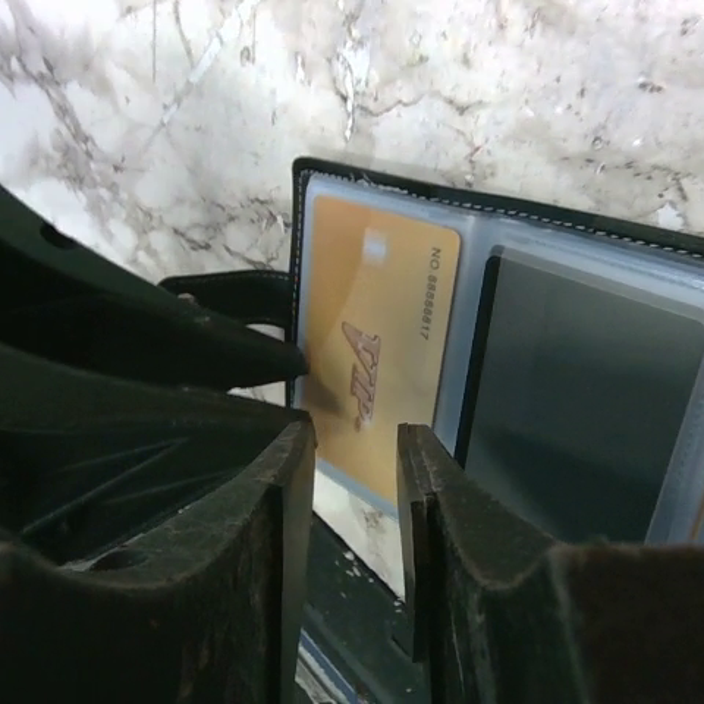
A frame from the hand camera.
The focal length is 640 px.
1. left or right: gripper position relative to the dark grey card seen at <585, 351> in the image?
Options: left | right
left
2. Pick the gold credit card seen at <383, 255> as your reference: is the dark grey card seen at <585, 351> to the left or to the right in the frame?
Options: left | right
right
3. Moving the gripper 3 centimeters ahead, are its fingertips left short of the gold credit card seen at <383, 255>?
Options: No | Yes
Yes
